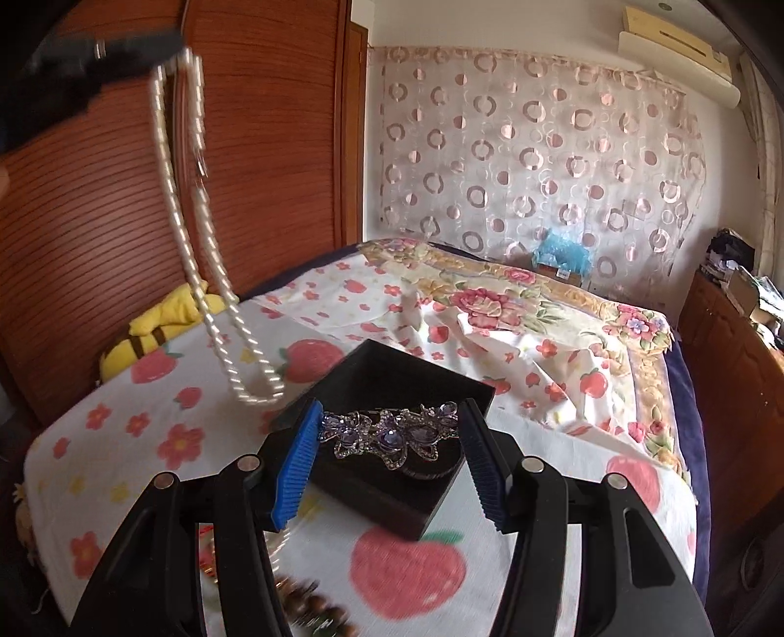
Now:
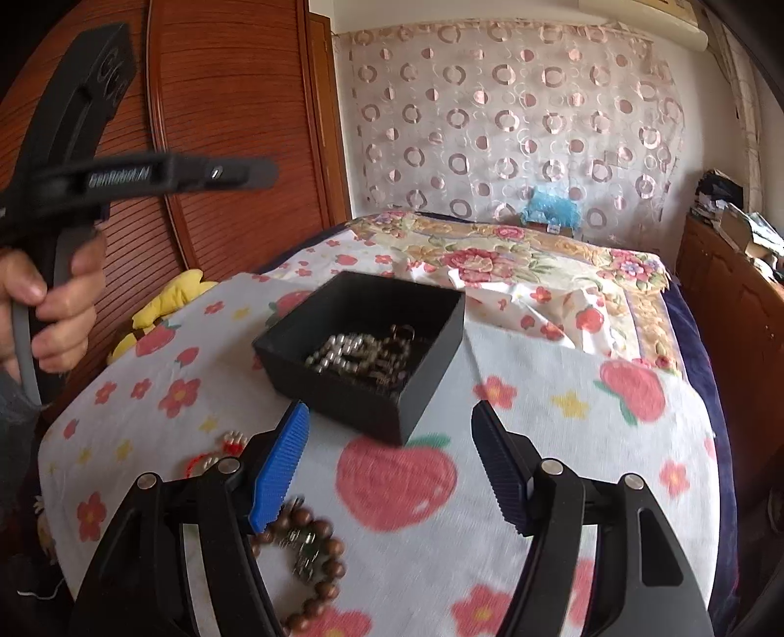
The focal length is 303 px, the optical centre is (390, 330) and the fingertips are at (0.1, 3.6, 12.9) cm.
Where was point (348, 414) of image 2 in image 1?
[363, 504]
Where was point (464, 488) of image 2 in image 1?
[471, 581]
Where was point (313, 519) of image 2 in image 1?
[329, 607]
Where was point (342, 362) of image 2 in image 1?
[358, 446]
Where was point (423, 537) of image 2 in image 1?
[430, 625]
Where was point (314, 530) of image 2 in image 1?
[331, 617]
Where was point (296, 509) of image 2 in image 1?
[313, 593]
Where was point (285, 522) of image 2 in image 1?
[302, 607]
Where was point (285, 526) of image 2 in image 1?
[301, 610]
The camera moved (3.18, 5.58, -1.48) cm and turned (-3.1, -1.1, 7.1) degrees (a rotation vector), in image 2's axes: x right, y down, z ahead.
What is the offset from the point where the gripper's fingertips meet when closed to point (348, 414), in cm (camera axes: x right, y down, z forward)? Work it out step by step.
In image 1: (363, 504)
Lens distortion: too large to triangulate
Depth ≈ 20.1 cm
Right of the camera ≈ -2.9 cm
Down from the camera ≈ 5.7 cm
From the fingertips = (right, down, depth) − fingertips = (-2.9, 5.7, 20.1) − (0.1, 3.6, 12.9) = (-3.0, 2.1, 7.2) cm
Is that point where the fingertips would close? no
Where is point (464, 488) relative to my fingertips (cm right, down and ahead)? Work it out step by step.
In image 1: (471, 581)
Lens distortion: too large to triangulate
Depth ≈ 16.9 cm
Right of the camera ≈ 4.7 cm
Down from the camera ≈ 10.0 cm
From the fingertips = (right, down, depth) − fingertips = (4.7, 10.0, 16.9) − (0.1, 3.6, 12.9) = (4.6, 6.4, 4.0) cm
Is that point where the fingertips would close? no
